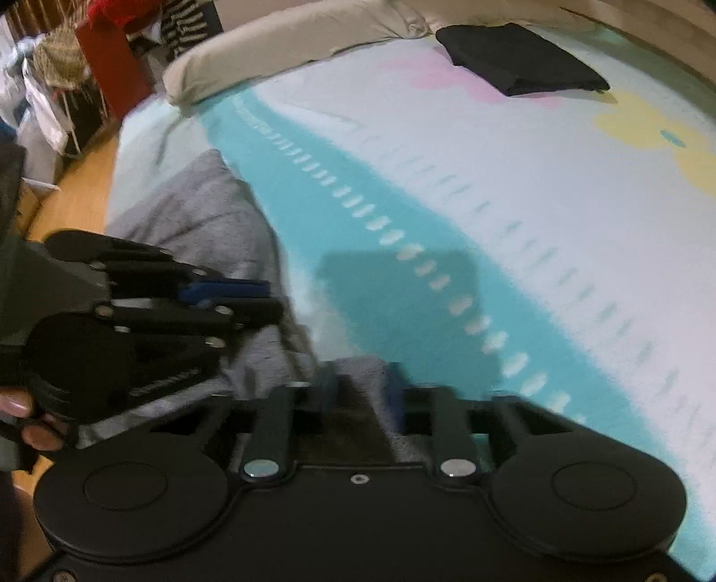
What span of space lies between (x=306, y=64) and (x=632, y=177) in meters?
0.575

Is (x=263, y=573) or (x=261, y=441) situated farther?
(x=261, y=441)

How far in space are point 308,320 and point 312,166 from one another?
164mm

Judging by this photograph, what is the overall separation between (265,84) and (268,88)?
3.7cm

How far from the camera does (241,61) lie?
480 millimetres

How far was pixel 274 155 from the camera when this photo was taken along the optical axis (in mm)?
311

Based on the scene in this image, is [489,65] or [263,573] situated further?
[489,65]

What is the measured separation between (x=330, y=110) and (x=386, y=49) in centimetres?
30.2

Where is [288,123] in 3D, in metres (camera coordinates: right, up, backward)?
(-0.086, 0.208, -0.352)

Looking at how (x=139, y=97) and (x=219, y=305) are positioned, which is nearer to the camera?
(x=219, y=305)

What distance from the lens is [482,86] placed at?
0.368m

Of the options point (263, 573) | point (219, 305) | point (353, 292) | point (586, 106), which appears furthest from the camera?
point (586, 106)

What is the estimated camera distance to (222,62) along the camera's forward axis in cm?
46.3

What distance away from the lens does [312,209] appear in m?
0.253

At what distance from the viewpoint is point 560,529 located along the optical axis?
3.6cm

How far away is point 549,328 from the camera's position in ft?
0.569

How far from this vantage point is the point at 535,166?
25.7 cm

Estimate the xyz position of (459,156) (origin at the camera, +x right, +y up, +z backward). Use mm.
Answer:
(89, 129, -274)

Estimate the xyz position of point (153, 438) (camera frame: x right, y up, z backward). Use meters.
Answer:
(-0.046, -0.031, -0.059)

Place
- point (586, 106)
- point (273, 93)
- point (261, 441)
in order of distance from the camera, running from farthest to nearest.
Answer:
point (273, 93) → point (586, 106) → point (261, 441)

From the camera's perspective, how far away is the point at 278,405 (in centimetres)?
8.4

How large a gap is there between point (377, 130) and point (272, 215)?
0.153 metres

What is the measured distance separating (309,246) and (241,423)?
0.163 m
